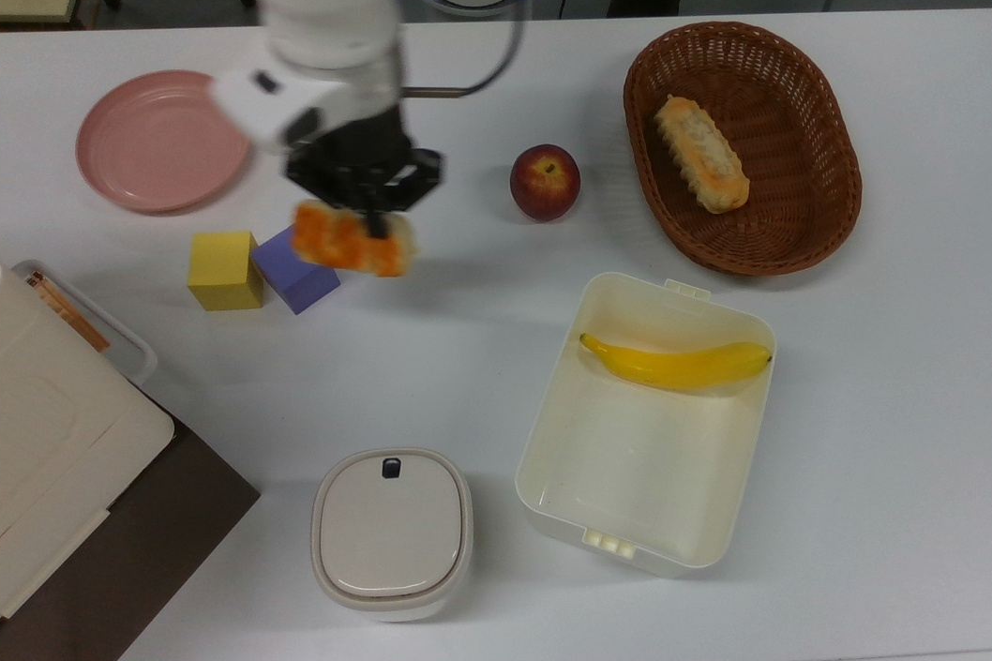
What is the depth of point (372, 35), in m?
0.523
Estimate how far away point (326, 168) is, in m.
0.658
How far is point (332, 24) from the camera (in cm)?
50.2
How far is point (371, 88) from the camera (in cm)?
55.2
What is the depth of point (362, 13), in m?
0.507
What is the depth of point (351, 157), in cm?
60.8
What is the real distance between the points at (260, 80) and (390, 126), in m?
0.100
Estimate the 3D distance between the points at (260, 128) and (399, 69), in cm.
10.5
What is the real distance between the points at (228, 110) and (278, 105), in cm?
3.4
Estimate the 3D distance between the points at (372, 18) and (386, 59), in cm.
3.4
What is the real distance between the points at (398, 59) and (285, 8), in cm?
9.5
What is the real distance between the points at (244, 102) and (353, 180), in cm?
14.6
